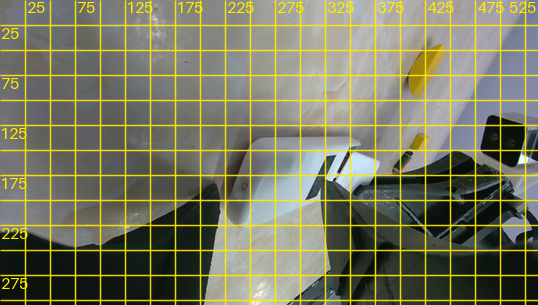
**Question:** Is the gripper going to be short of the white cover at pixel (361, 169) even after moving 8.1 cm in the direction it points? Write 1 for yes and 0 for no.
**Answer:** 0

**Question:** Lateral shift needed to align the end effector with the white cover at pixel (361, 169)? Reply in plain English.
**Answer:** The off-center distance of the white cover at pixel (361, 169) from the gripper centerline is 7.3 cm right.

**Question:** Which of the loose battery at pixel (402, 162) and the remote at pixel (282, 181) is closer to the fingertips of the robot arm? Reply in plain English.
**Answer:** Of the loose battery at pixel (402, 162) and the remote at pixel (282, 181), the one the claw is nearest to is the remote.

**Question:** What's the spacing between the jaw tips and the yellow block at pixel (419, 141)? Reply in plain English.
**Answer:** The Euclidean distance from the gripper fingertips to the yellow block at pixel (419, 141) is 37.3 cm.

